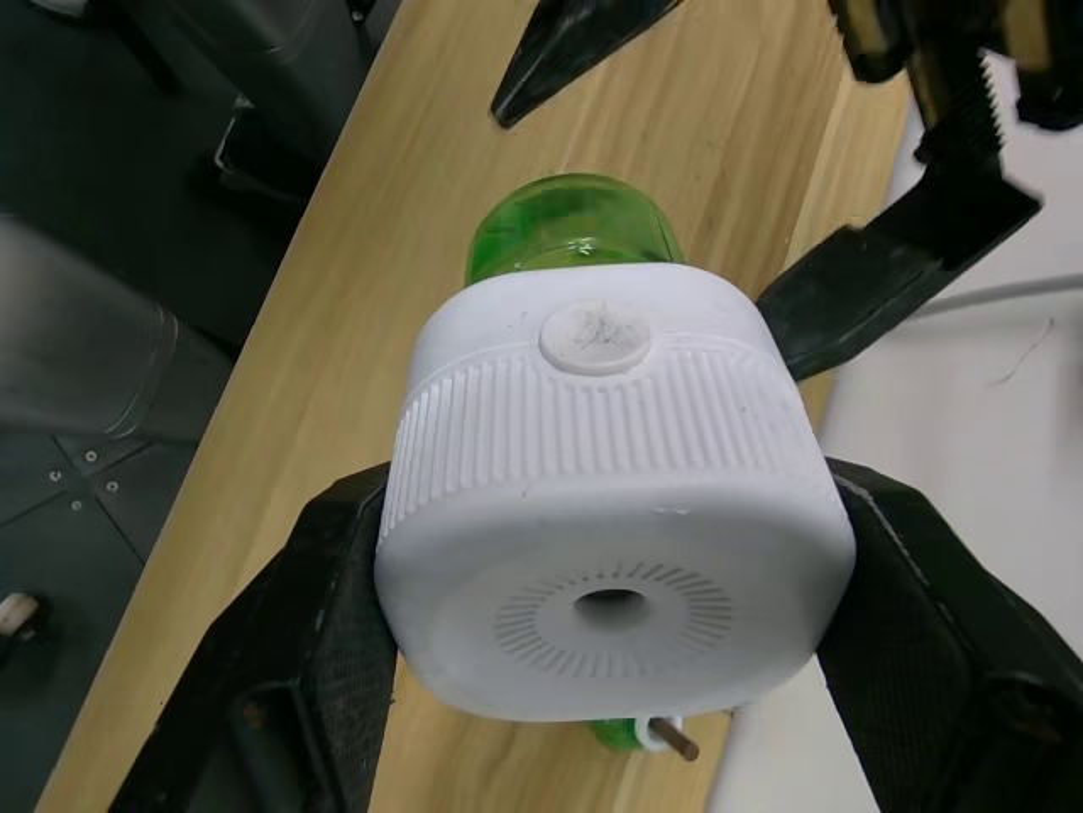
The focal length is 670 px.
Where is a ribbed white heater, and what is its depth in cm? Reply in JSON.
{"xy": [618, 541], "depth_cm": 6.8}
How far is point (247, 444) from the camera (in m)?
0.27
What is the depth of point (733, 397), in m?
0.07
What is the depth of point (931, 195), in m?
0.14
